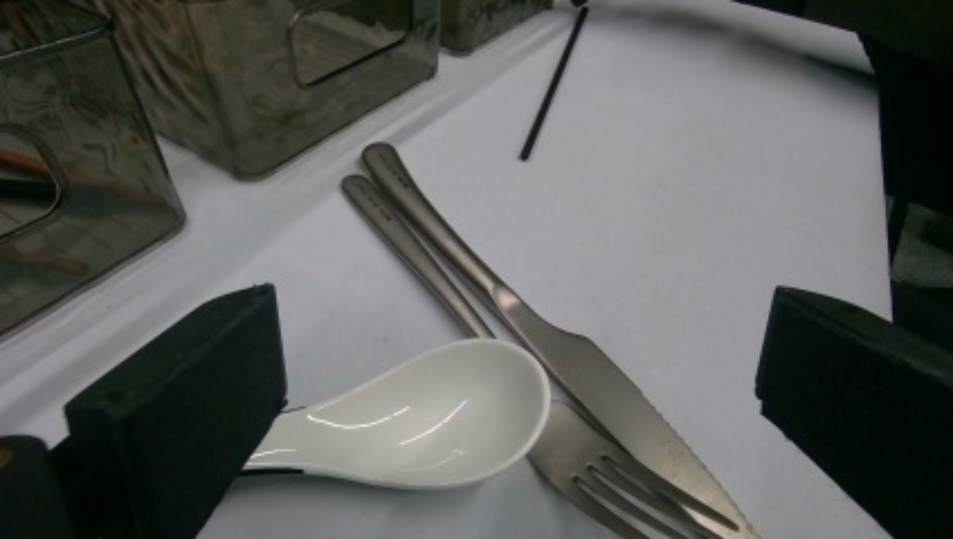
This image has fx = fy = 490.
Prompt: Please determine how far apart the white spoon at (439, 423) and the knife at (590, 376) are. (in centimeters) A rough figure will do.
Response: 5 cm

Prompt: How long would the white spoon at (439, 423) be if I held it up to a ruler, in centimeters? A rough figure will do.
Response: It comes to about 7 cm.

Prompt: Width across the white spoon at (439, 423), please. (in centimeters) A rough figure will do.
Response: Around 3 cm, I'd say.

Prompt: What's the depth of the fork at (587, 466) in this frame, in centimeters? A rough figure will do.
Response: Estimated at 14 cm.

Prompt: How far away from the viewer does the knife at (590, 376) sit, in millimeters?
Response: That's 163 mm.

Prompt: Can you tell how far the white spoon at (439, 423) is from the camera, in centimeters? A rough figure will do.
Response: Approximately 14 cm.

